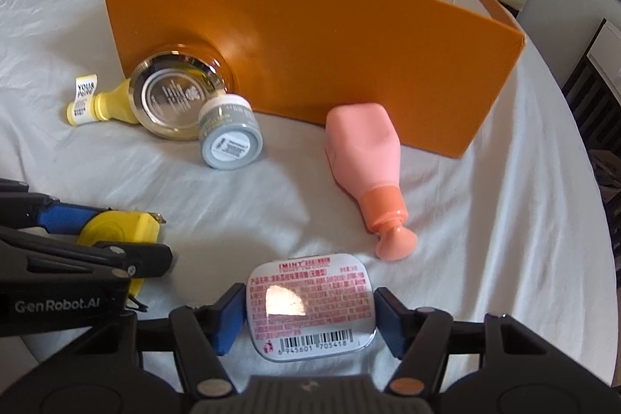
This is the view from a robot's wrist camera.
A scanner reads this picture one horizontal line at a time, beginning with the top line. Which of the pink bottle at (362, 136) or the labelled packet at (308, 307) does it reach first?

the pink bottle

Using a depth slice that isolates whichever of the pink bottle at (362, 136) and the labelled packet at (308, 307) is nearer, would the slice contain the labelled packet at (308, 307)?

yes

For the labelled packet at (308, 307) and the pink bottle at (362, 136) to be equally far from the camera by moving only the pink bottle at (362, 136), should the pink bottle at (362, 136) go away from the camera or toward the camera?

toward the camera

